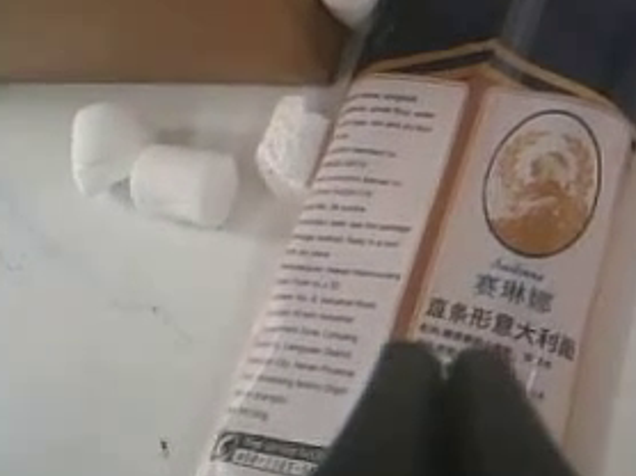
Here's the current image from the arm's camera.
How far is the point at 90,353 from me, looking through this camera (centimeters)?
It's about 35.4 centimeters away.
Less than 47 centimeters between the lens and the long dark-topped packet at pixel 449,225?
yes
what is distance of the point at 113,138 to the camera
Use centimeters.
Looks like 36.4 centimeters.
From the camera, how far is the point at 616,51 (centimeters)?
It's about 31.2 centimeters away.
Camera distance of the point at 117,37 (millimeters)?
Somewhere near 366 millimeters.
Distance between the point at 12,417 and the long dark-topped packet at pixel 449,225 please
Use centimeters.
Around 14.6 centimeters, point to point.
